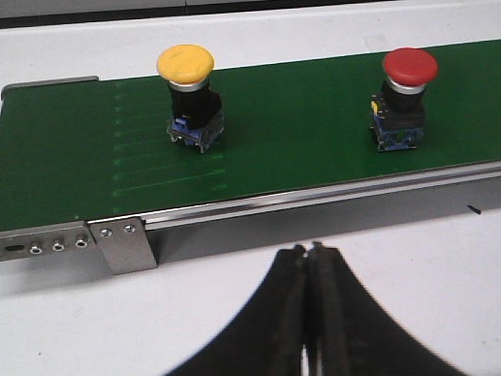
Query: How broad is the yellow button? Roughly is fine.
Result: 4cm
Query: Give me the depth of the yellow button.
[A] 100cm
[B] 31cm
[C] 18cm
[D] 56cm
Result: B
